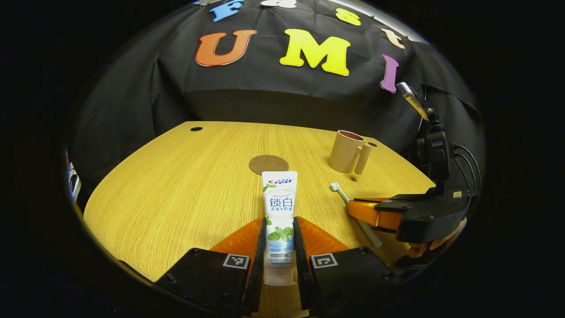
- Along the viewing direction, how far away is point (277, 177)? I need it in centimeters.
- 14.4 cm
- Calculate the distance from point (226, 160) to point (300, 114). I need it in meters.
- 0.442 m
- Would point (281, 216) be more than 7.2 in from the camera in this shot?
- No
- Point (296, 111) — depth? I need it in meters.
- 0.602 m
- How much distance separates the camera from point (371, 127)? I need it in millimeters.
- 651 mm
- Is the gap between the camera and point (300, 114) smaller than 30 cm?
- No
